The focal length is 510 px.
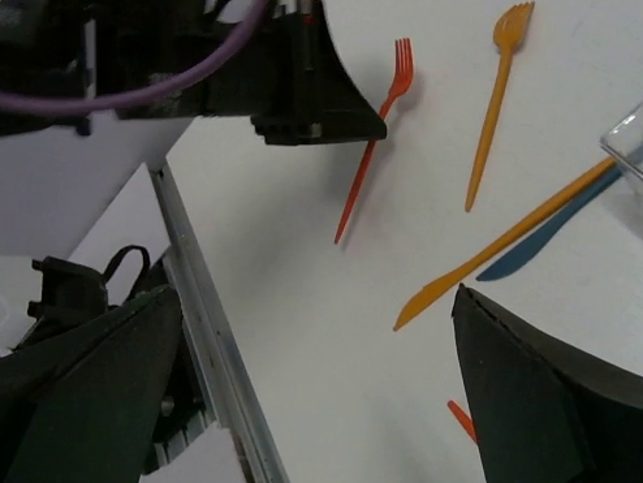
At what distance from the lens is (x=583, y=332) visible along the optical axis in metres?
0.29

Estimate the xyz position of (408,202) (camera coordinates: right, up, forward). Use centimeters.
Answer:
(6.9, 3.1, 40.7)

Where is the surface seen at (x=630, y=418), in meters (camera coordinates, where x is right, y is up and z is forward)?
(0.037, -0.021, 0.060)

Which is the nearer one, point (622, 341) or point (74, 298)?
point (622, 341)

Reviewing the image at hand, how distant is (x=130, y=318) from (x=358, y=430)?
0.28 m

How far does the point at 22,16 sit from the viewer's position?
0.886ft

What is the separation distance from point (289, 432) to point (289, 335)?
0.08 metres

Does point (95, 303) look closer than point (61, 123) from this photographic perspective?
No

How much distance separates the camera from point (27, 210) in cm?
73.0

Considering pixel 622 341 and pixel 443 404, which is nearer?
pixel 622 341

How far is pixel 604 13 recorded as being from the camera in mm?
348

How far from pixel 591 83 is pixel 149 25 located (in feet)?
0.93

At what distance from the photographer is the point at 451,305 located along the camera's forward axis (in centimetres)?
35.0

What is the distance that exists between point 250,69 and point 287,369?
0.791ft

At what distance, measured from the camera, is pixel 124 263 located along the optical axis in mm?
676

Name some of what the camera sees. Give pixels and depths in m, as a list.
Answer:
- dark blue knife [560,224]: 0.318 m
- paler orange utensil [495,98]: 0.381 m
- long orange knife [514,238]: 0.335 m

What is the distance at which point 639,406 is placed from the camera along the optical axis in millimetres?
63

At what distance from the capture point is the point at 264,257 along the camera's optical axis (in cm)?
50.0
